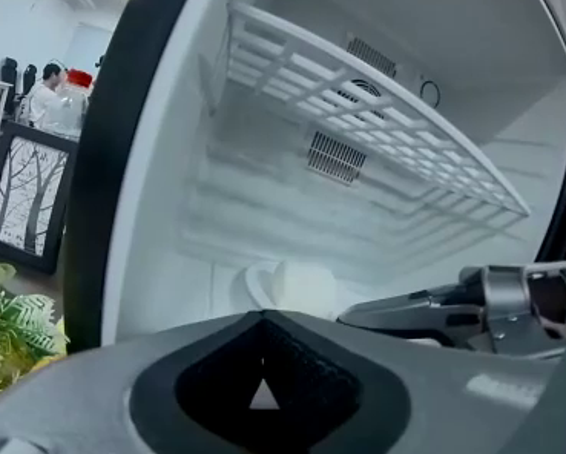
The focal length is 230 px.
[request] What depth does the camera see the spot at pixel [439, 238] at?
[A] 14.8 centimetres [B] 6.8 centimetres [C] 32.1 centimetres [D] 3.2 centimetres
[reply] C
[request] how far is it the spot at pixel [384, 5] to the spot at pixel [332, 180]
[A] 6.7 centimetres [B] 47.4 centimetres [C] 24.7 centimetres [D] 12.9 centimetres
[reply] C
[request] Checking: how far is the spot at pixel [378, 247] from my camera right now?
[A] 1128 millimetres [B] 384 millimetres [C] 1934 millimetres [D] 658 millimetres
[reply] B
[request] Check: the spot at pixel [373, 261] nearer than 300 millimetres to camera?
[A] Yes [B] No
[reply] B
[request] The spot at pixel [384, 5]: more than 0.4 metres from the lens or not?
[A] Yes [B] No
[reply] B
